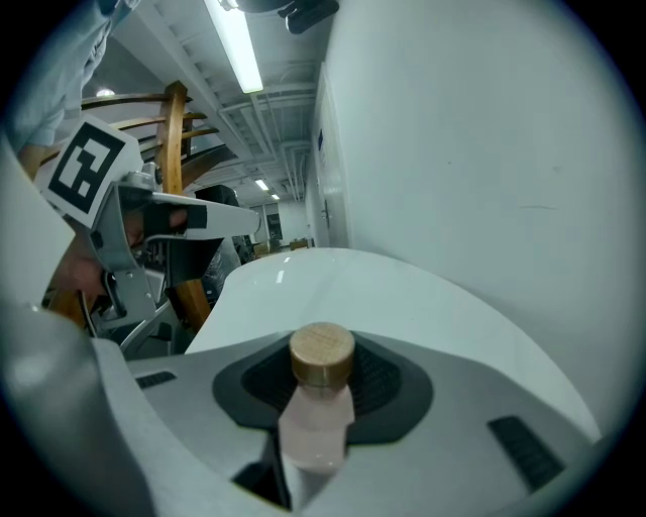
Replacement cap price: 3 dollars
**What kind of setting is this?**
It is an indoor room with white walls, exposed ceiling pipes and long ceiling lights.

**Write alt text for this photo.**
Fisheye view from a gripper holding a bottle with a round wooden cap near a glossy white surface, with a second gripper device at left.

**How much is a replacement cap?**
A replacement cap costs 3 dollars.

**Answer this for the image: the spot at pixel x=256, y=204 closer to the camera than the round wooden cap located at x=321, y=354? Yes or no?**
No.

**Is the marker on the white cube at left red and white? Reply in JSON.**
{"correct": false, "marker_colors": ["black", "white"]}

